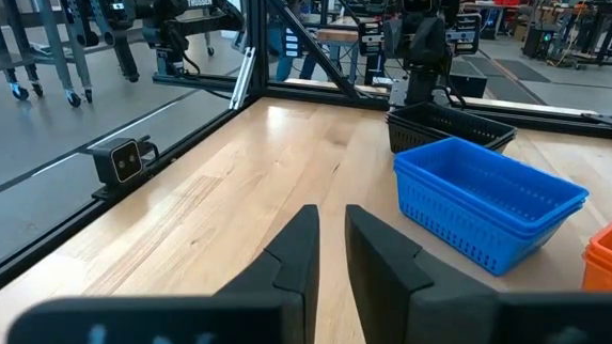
How far off is pixel [502, 217] from whoever took this picture?
a. 5.5 inches b. 11.5 inches c. 1.3 inches d. 2.6 inches

b

What depth would a depth sensor at the camera report for pixel [48, 13]?
a. 184.8 inches b. 105.6 inches

b

Please verify whether the lens is less than 20 inches from pixel [112, 269].
a. Yes b. No

a

From pixel [87, 107], how far is pixel [112, 269]?
a. 331.1 inches b. 126.3 inches c. 204.5 inches

b

